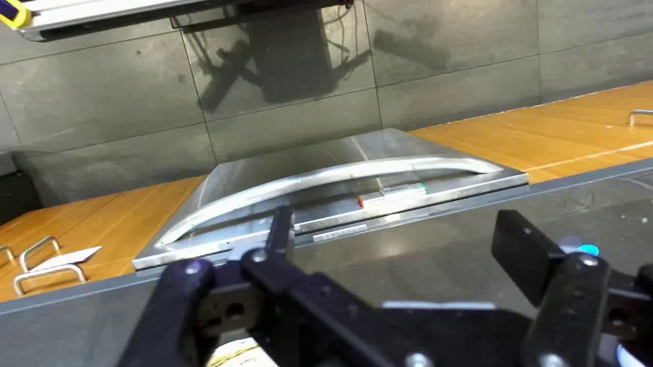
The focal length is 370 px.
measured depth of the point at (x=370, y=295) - 1.7 feet
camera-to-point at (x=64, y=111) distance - 4.0 feet
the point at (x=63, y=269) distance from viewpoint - 1.9 feet
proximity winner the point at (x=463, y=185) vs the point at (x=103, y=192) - The point at (x=463, y=185)
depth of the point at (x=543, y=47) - 4.5 feet
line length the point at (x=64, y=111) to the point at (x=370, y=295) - 4.0 feet
